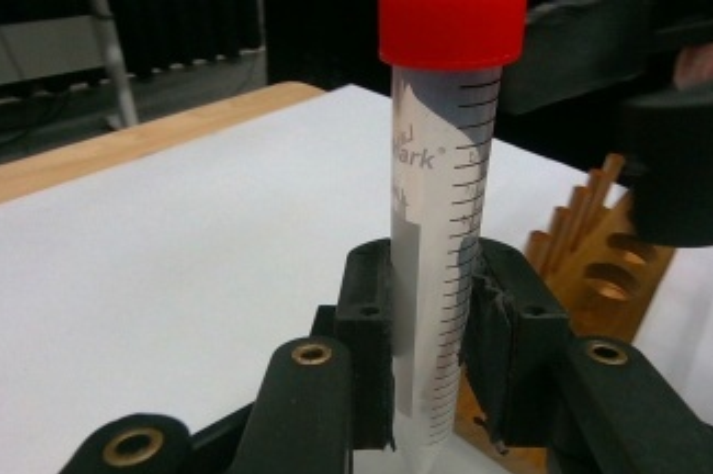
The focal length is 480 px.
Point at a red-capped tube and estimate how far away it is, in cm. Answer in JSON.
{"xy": [453, 36], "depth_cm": 6.0}
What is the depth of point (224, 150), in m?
0.419
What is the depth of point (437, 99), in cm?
6.6
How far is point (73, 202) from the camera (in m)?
0.338
